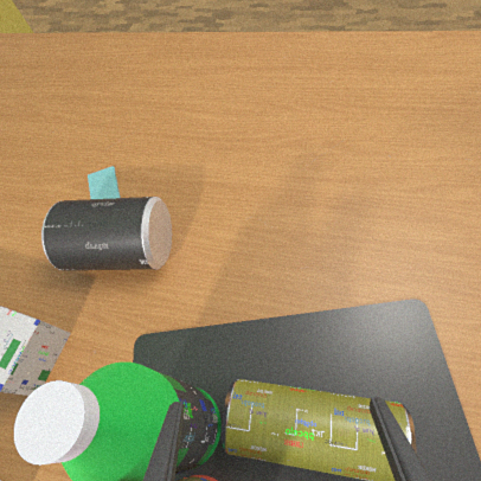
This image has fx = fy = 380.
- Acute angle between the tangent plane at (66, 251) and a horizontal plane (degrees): 53
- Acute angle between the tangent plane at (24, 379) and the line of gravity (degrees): 0
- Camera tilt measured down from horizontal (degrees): 63
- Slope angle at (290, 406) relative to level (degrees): 25
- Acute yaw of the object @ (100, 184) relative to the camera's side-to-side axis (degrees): 72
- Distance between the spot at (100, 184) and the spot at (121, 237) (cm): 15
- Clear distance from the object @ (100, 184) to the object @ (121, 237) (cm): 2
